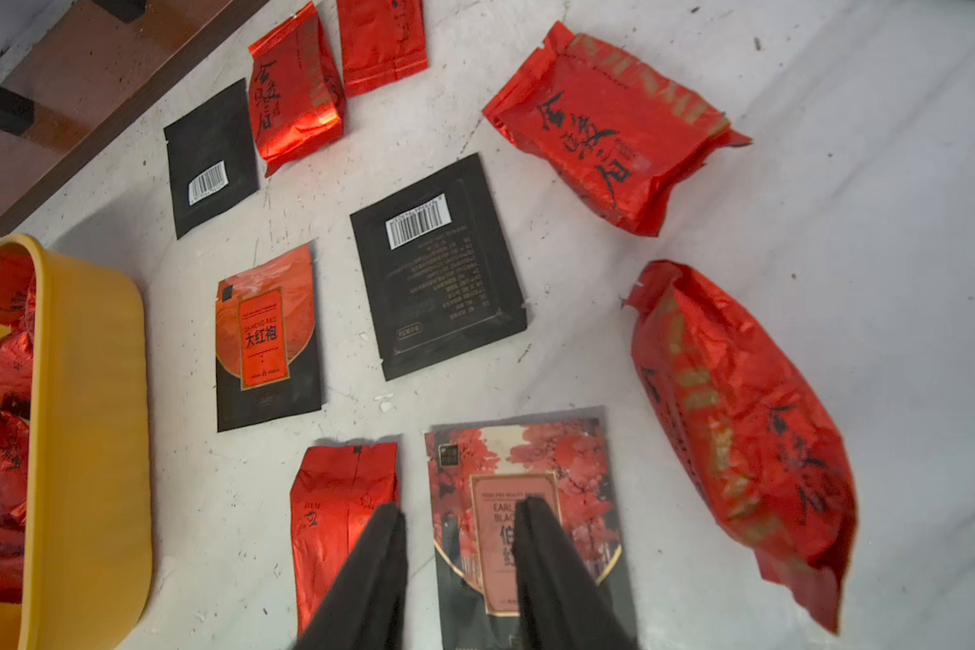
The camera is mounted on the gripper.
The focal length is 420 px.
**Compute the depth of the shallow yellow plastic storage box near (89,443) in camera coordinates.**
235 mm

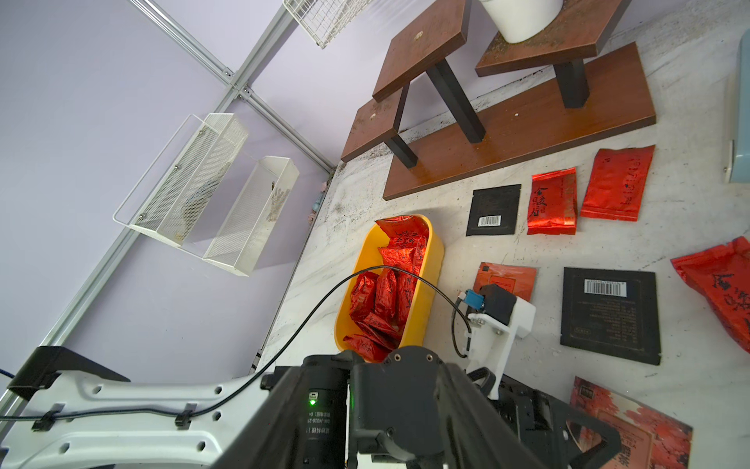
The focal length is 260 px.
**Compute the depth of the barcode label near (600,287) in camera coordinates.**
299 mm

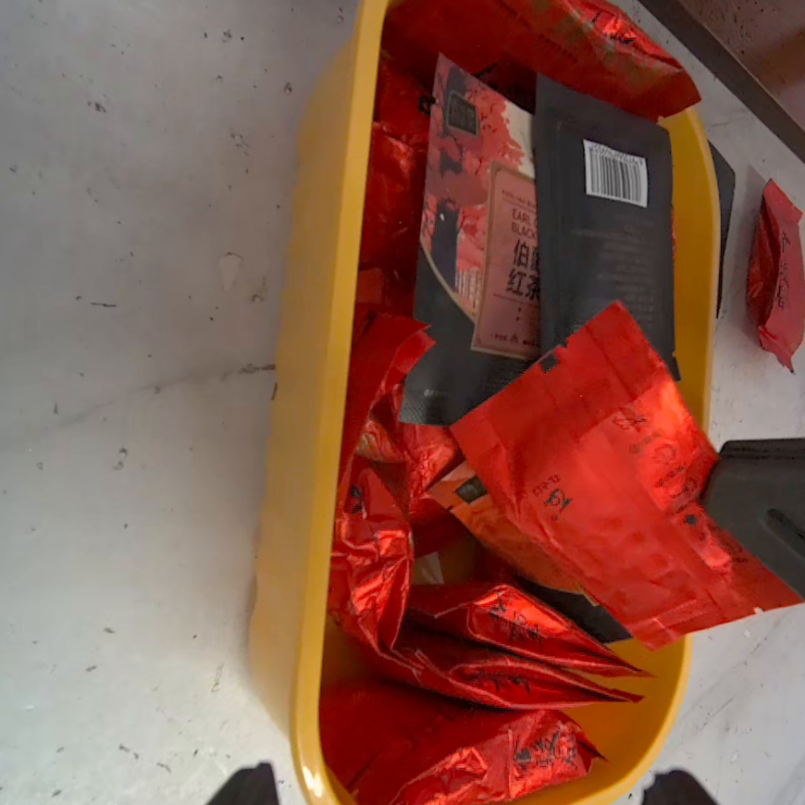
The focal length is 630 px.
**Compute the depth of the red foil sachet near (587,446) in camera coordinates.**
165 mm

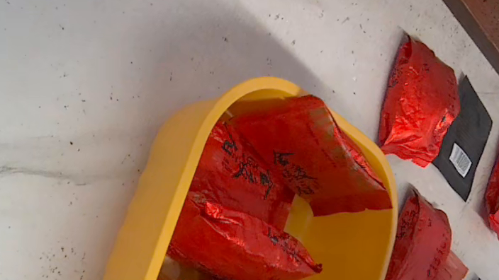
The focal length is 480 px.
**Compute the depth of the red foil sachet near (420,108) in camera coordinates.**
376 mm

